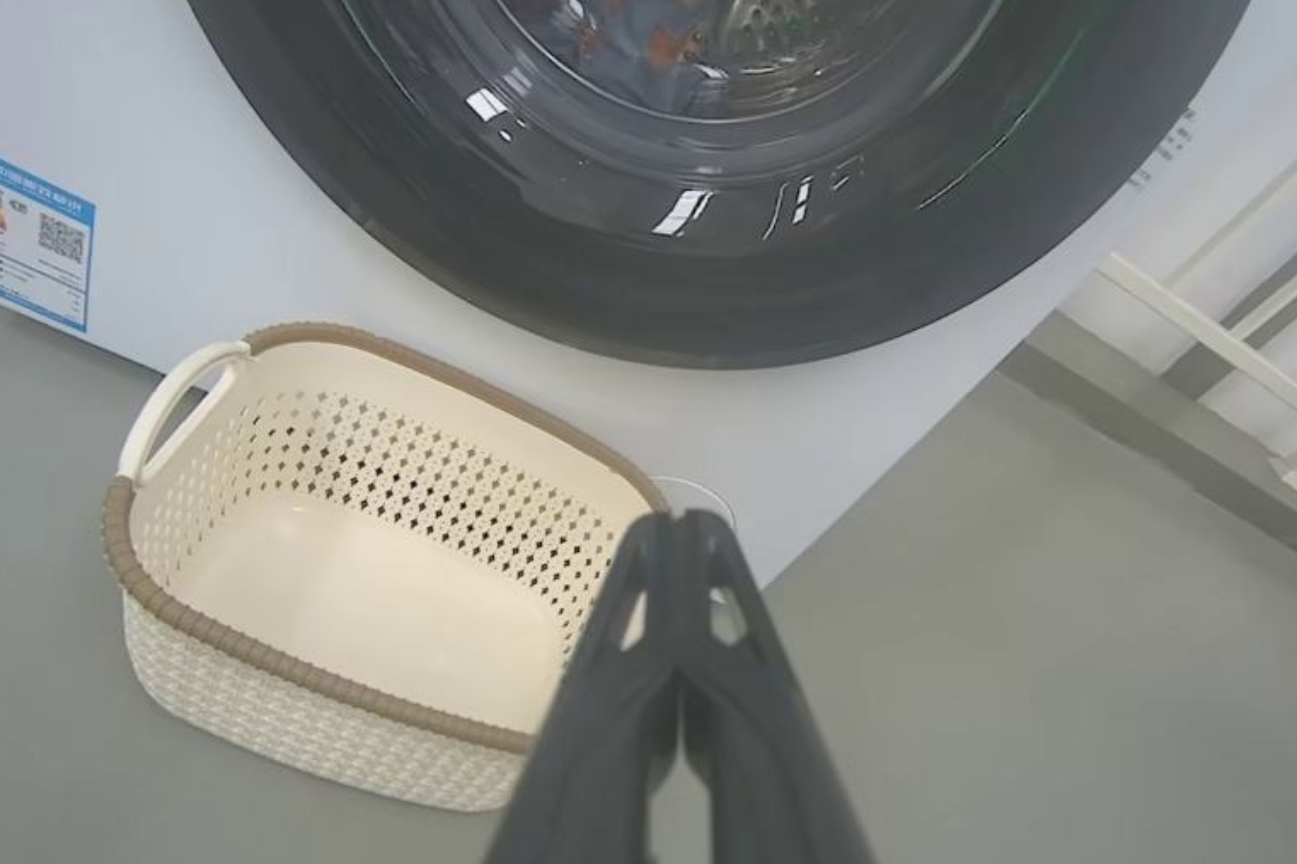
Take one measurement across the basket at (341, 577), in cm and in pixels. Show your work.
True size ≈ 22.8 cm
Edge pixels: (255, 751), (447, 367)
Size in the image = √((447 - 255)² + (751 - 367)²) = 429 px
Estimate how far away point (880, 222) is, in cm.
40.5
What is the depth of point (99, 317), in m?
0.51
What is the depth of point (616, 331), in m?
0.44
